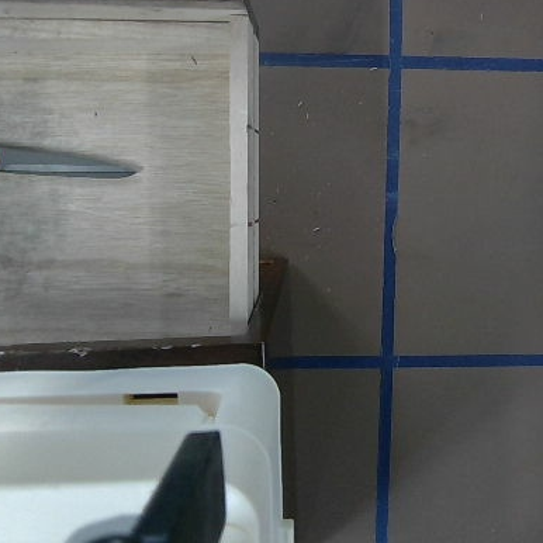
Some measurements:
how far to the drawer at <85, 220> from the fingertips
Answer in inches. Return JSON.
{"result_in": 11.1}

